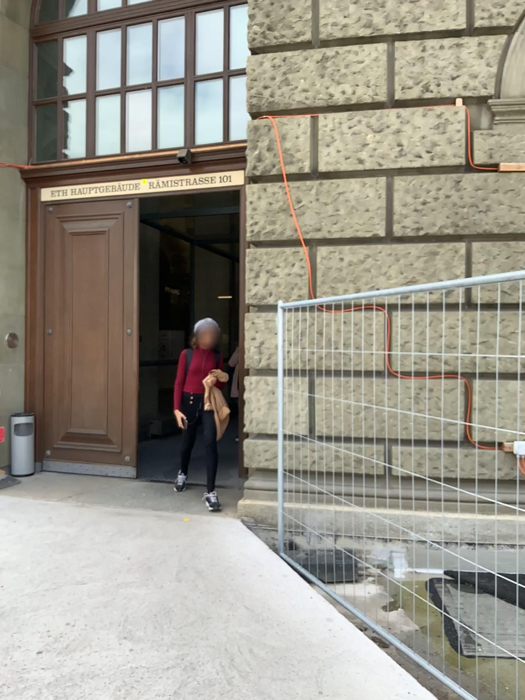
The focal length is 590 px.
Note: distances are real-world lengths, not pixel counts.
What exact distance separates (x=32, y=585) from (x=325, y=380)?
7.89ft

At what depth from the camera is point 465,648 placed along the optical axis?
127 inches

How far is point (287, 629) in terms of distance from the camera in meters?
2.98

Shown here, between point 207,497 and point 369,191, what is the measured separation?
281 cm

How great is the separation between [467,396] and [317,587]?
5.89 feet

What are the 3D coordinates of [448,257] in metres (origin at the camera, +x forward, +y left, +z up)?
(4.35, -1.37, 0.67)

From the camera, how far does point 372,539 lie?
4.39 m

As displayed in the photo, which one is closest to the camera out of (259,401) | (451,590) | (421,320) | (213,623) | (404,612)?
(213,623)

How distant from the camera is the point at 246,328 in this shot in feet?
15.3

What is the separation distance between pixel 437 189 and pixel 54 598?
12.2ft

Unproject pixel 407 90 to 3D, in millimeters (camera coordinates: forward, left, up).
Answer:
(4453, -1091, 1956)

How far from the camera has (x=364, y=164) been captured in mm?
4473

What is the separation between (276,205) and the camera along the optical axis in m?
4.59

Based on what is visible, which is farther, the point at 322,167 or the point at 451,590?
the point at 322,167

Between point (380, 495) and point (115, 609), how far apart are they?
6.98 ft

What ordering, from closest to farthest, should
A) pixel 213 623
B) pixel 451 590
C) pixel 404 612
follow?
1. pixel 213 623
2. pixel 404 612
3. pixel 451 590

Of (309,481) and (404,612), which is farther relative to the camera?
(309,481)

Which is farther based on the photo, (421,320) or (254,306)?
(254,306)

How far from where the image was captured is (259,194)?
15.2 ft

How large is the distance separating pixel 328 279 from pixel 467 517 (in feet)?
6.71

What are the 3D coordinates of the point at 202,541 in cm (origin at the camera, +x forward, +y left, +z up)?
(409, 43, -135)

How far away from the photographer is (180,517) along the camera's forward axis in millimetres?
4586

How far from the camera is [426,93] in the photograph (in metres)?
4.44
